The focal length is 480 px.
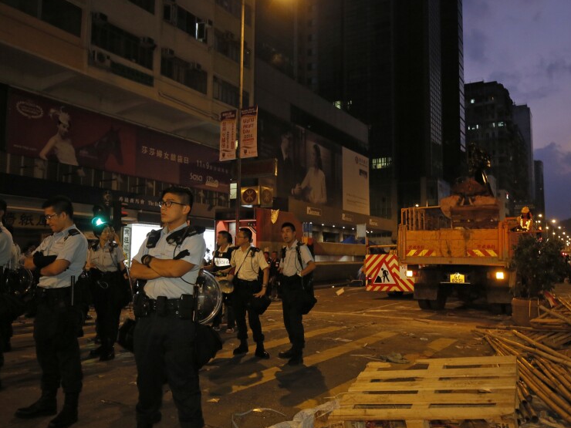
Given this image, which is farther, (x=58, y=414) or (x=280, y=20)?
(x=280, y=20)

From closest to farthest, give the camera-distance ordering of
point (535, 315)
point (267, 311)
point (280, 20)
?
1. point (535, 315)
2. point (267, 311)
3. point (280, 20)

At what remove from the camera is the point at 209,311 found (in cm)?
427

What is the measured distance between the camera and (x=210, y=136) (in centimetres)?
3217

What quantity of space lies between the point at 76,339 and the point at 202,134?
2786 centimetres

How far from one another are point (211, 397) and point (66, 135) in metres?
21.4

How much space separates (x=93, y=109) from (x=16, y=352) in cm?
1951

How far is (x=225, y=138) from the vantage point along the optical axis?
17.8m

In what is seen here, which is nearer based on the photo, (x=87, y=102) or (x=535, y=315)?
(x=535, y=315)

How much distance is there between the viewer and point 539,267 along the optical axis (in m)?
9.70

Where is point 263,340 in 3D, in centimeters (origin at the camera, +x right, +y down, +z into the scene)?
(-35, 204, 776)

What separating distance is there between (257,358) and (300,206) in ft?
102

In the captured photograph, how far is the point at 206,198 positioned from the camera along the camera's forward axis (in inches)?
1262

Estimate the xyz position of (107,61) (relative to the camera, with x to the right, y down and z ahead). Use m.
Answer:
(-8.35, -7.17, 22.85)

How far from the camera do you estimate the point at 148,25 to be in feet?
84.7

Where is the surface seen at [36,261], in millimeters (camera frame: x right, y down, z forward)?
(-2292, 435, 4457)

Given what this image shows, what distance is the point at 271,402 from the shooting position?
4.97 meters

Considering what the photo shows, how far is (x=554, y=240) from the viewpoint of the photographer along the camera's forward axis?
33.1ft

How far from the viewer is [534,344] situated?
4837 millimetres

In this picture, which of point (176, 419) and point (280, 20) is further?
point (280, 20)

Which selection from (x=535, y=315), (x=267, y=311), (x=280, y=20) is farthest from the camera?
(x=280, y=20)

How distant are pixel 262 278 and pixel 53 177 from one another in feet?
62.3

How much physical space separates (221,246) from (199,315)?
230 inches
